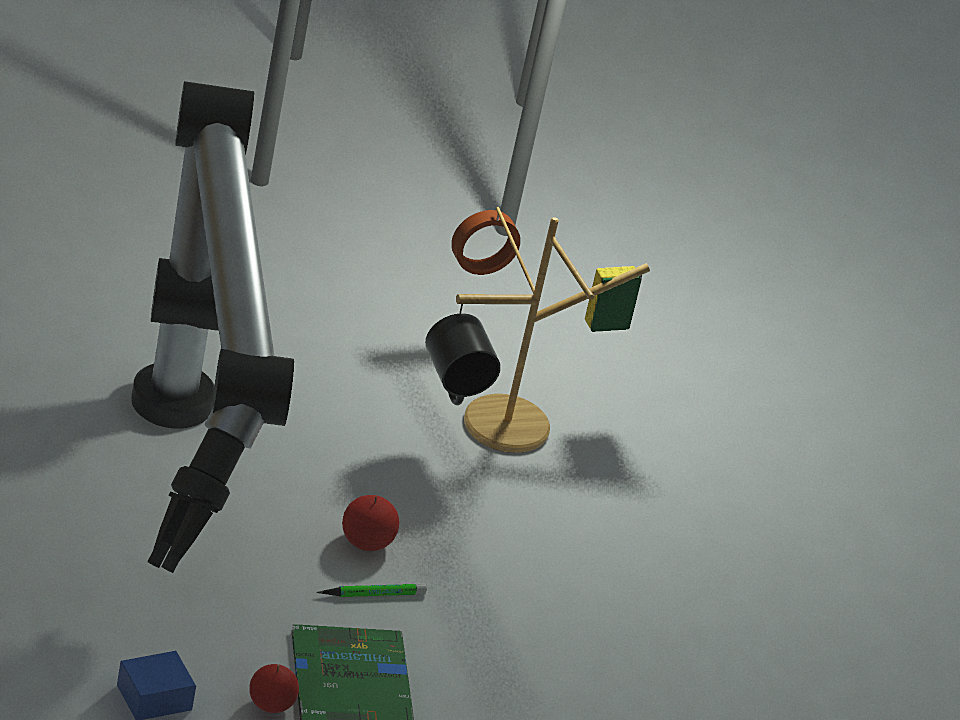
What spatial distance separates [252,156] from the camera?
506.7 centimetres

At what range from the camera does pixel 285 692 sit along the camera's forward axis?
13.274ft

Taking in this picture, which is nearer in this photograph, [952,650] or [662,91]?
[952,650]

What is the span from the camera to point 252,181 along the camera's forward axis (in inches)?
197.10

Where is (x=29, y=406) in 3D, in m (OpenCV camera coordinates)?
(-0.610, 0.063, 4.476)

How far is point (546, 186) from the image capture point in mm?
5149

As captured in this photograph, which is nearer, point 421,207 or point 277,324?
point 277,324

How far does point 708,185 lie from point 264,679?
1501mm

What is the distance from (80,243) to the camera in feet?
15.75

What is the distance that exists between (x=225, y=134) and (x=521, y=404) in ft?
2.07

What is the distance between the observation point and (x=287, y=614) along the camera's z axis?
4230 millimetres

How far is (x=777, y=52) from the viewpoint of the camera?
221.11 inches

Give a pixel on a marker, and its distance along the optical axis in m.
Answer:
[377, 590], 4.282 m

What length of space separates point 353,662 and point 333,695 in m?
0.07

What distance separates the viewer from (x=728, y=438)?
4706 millimetres

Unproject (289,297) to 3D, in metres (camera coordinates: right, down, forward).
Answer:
(-0.276, -0.091, 4.788)

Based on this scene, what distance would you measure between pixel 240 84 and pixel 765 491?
3.820 ft

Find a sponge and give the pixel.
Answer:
(612, 301)

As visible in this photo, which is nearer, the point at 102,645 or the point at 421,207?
the point at 102,645
